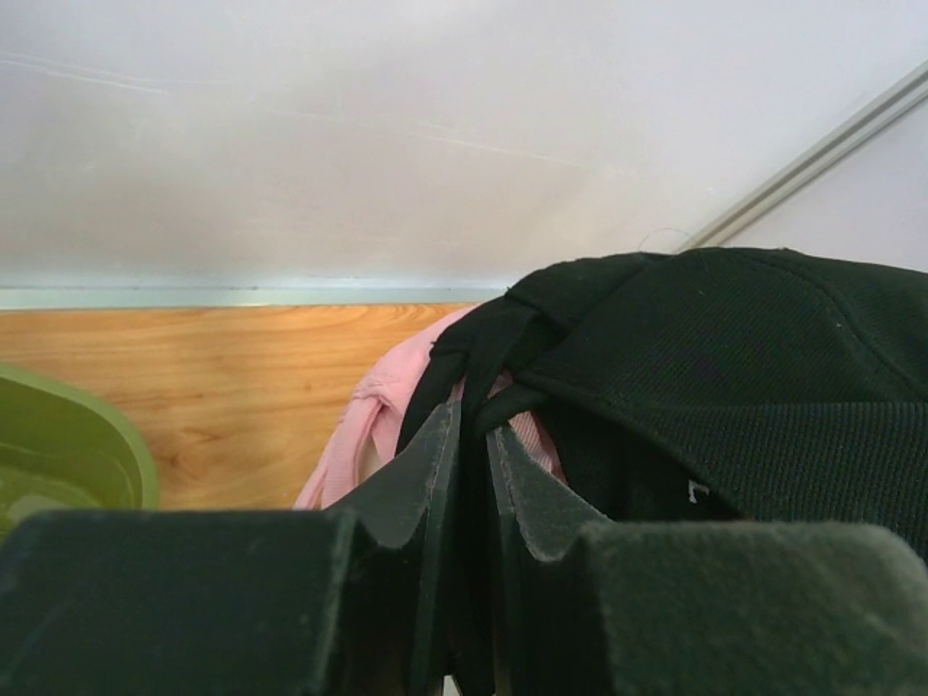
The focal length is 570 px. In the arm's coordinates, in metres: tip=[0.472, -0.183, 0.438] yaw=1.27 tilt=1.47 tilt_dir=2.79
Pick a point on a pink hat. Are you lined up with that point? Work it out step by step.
Pink hat: pixel (363, 445)
Spot straight below the gripper: (470, 423)
Error right in the picture ≈ -0.017 m
Error up in the picture ≈ 0.004 m
Picture right, in the arm's axes = (cos(yaw), sin(yaw)) = (cos(1.27), sin(1.27)) = (0.296, 0.955)
Picture up, in the arm's axes = (-sin(yaw), cos(yaw)) = (-0.955, 0.296)
Move = error right × picture right + error up × picture up = -0.017 × (0.296, 0.955) + 0.004 × (-0.955, 0.296) = (-0.009, -0.015) m
Goal = tip + move = (0.472, -0.183) + (-0.009, -0.015) = (0.463, -0.198) m
Length of the move = √((-0.009)² + (-0.015)²) = 0.017 m
Lined up (within 0.02 m)? 0.017 < 0.02, so yes
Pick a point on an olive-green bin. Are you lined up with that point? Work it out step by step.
Olive-green bin: pixel (73, 453)
Spot straight below the gripper: (470, 423)
Error right in the picture ≈ -0.136 m
Error up in the picture ≈ 0.084 m (measured in the arm's xy plane; from this camera angle, the point appears below the landing spot)
Picture right, in the arm's axes = (cos(yaw), sin(yaw)) = (cos(1.27), sin(1.27)) = (0.296, 0.955)
Picture up, in the arm's axes = (-sin(yaw), cos(yaw)) = (-0.955, 0.296)
Move = error right × picture right + error up × picture up = -0.136 × (0.296, 0.955) + 0.084 × (-0.955, 0.296) = (-0.120, -0.105) m
Goal = tip + move = (0.472, -0.183) + (-0.120, -0.105) = (0.352, -0.288) m
Length of the move = √((-0.120)² + (-0.105)²) = 0.159 m
Lined up (within 0.02 m)? 0.159 ≥ 0.02, so no
